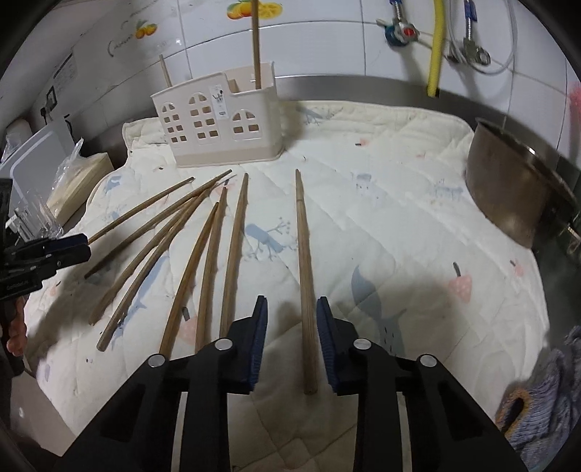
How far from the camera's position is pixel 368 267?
0.16 m

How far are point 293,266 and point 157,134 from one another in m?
0.43

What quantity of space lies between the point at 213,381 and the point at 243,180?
24.2cm

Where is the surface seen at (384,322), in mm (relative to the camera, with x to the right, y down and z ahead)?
(62, 50, 132)

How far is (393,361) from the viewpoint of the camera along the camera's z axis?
0.07m

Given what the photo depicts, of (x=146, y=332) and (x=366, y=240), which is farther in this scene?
(x=366, y=240)

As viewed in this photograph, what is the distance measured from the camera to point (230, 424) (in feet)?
0.32

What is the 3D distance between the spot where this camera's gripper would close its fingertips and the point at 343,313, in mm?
37

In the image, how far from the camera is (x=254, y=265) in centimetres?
17.7

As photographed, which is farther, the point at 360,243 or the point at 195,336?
the point at 360,243

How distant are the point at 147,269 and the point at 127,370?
0.326 feet

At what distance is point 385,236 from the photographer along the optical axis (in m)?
0.18

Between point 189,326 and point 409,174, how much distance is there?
0.973 ft

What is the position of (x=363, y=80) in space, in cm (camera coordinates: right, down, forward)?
(12.0, -27.3, 27.7)

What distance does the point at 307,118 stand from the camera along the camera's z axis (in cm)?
33.3

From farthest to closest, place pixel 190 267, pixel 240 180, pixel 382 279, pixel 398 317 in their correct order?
pixel 240 180
pixel 190 267
pixel 382 279
pixel 398 317

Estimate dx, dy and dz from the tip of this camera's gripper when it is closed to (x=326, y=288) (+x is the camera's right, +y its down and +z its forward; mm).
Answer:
(25, -7, 26)

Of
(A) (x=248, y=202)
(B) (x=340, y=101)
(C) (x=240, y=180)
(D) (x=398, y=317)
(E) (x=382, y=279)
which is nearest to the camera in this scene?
(D) (x=398, y=317)

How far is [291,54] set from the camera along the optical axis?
0.28 meters

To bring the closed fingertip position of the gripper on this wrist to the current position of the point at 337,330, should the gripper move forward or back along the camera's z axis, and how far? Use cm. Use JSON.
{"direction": "back", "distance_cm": 3.9}

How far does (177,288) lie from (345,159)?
0.26 meters

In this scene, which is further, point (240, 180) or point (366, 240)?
point (240, 180)

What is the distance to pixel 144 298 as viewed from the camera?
6.41 inches

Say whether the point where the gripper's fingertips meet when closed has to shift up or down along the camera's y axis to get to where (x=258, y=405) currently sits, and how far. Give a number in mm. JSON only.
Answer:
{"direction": "down", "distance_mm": 55}

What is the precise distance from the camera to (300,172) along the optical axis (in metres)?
0.27

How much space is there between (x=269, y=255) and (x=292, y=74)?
1.102 ft

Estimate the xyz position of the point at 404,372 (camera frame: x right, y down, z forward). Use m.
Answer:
(0.040, 0.044, 0.061)
